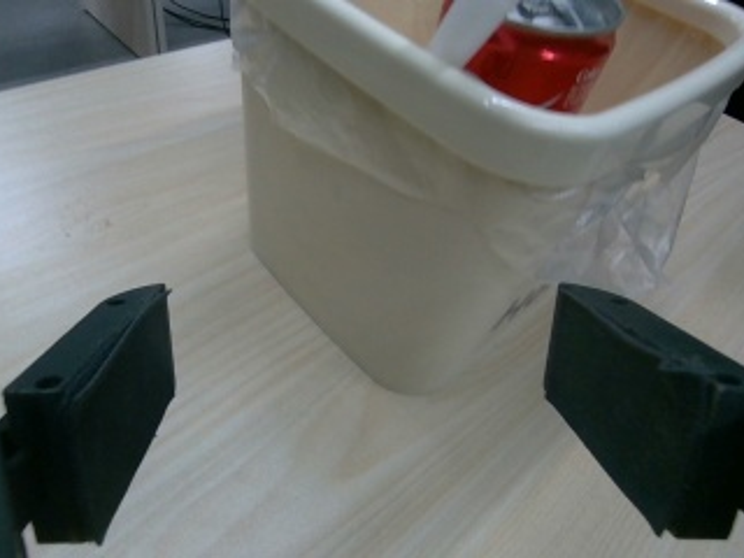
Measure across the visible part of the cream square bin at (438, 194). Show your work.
Physical size ≈ 18.5 cm
Edge pixels: (249, 196), (684, 196)
Apparent size = 684 − 249 = 435 px
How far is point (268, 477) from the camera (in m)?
0.203
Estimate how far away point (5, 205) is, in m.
0.283
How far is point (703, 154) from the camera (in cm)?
41.6
